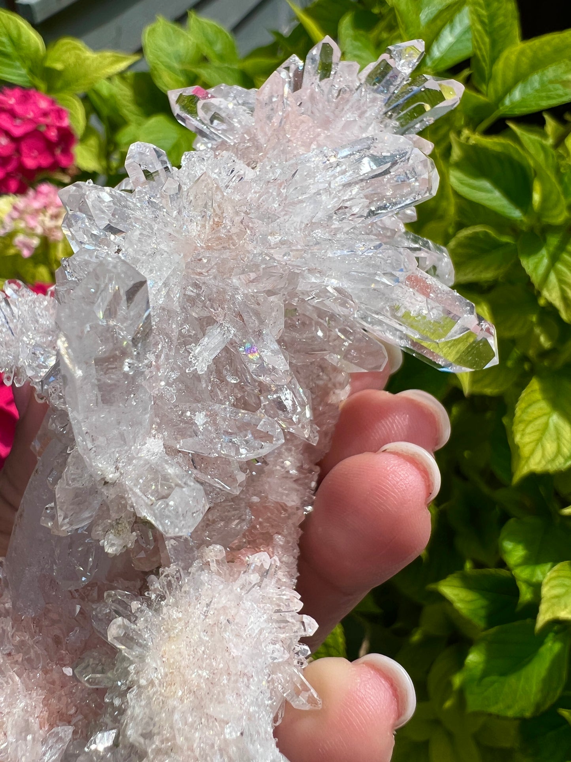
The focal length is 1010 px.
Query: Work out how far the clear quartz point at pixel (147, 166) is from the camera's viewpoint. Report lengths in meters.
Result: 0.145 m
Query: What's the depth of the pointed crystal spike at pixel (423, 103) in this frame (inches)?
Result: 6.2 in
